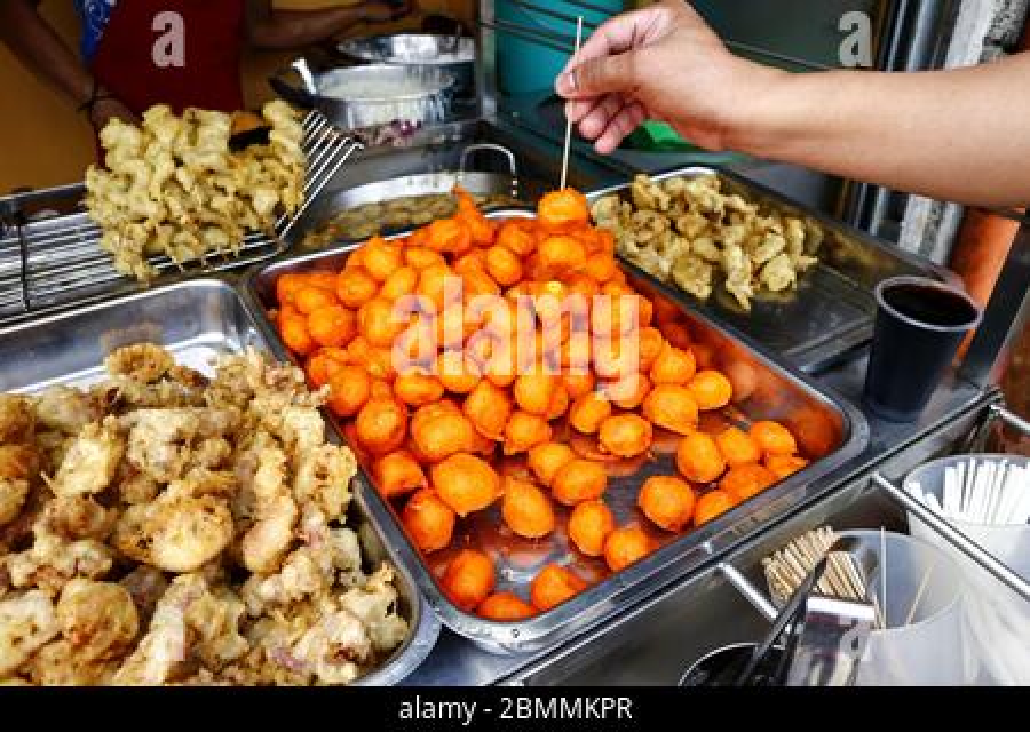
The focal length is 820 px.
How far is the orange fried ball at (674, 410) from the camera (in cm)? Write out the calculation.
Edges: (642, 411), (699, 411)
Real span ≈ 3.5 cm
Apparent span = 699 - 642 = 57 px
Distance from the camera = focal length × real span / apparent span = 820 × 3.5 / 57 = 50.4 cm
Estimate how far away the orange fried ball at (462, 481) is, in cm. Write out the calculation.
Edges: (439, 499), (493, 467)
Real span ≈ 3.3 cm
Apparent span = √((493 - 439)² + (499 - 467)²) = 63 px
Distance from the camera = focal length × real span / apparent span = 820 × 3.3 / 63 = 43.0 cm
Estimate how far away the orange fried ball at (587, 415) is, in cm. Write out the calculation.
Edges: (604, 394), (574, 430)
Real span ≈ 2.8 cm
Apparent span = √((604 - 574)² + (430 - 394)²) = 47 px
Distance from the camera = focal length × real span / apparent span = 820 × 2.8 / 47 = 48.9 cm
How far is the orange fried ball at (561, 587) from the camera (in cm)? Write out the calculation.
Edges: (531, 605), (580, 576)
Real span ≈ 2.7 cm
Apparent span = √((580 - 531)² + (605 - 576)²) = 57 px
Distance from the camera = focal length × real span / apparent span = 820 × 2.7 / 57 = 38.8 cm
